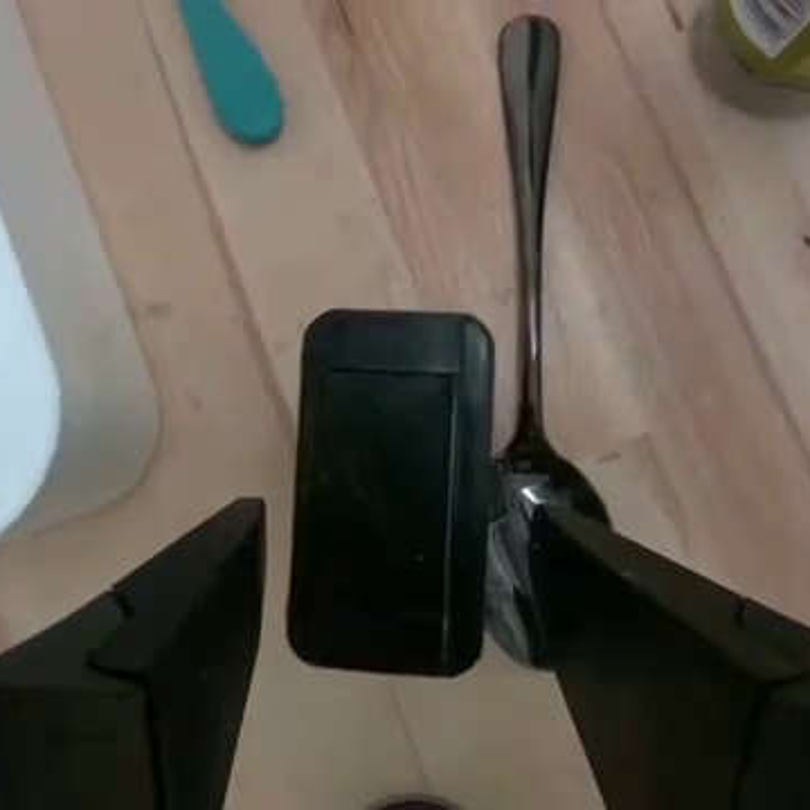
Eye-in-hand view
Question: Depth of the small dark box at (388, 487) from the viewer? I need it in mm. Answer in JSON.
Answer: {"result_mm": 114}

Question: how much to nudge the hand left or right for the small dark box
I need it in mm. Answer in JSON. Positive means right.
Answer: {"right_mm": -2}

